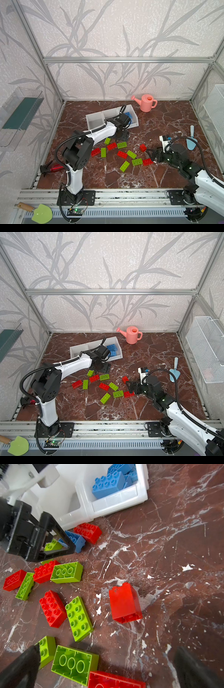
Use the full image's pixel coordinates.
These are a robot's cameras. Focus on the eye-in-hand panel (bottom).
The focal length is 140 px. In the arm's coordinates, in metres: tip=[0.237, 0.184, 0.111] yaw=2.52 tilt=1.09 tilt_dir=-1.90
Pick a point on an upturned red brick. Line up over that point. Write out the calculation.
Upturned red brick: at (116, 684)
Spot straight below the gripper: (145, 657)
Error right in the picture ≈ -0.032 m
Error up in the picture ≈ -0.024 m
Picture right, in the arm's axes = (cos(yaw), sin(yaw)) = (cos(2.52), sin(2.52)) = (-0.813, 0.582)
Picture up, in the arm's axes = (-sin(yaw), cos(yaw)) = (-0.582, -0.813)
Move = error right · picture right + error up · picture up = -0.032 · (-0.813, 0.582) + (-0.024) · (-0.582, -0.813) = (0.040, 0.001) m
Target = tip + move = (0.237, 0.184) + (0.040, 0.001) = (0.277, 0.185) m
Length of the move = √(0.040² + 0.001²) = 0.040 m
Lined up before moving (within 0.02 m)? 0.040 ≥ 0.02, so no
